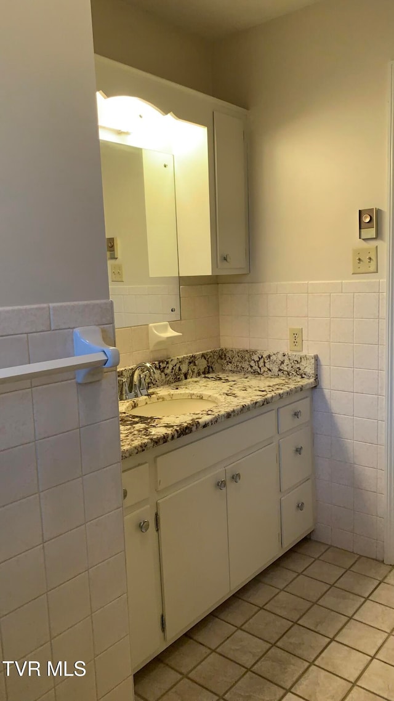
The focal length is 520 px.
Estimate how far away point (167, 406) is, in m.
2.197
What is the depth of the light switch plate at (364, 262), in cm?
220.7
